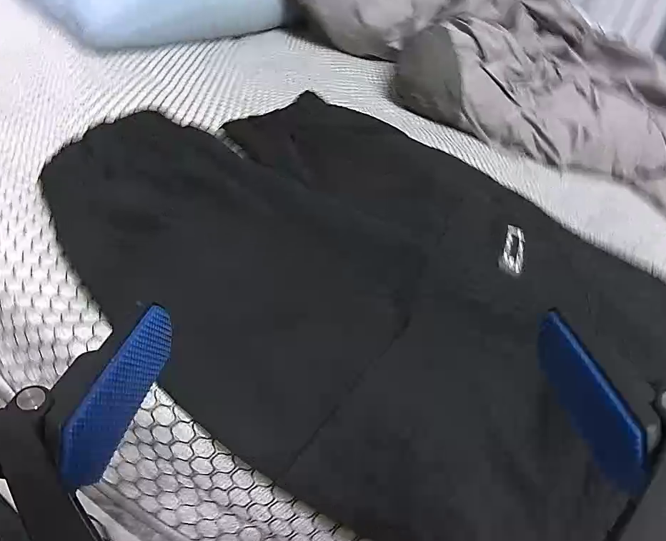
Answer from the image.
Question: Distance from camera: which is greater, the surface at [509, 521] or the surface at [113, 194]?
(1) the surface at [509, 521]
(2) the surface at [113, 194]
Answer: 2

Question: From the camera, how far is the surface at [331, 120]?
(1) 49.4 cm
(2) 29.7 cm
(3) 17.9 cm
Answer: 1

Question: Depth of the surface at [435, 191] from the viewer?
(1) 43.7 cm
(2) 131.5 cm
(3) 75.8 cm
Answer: 1

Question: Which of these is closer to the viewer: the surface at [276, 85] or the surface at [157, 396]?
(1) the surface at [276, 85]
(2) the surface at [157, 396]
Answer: 2

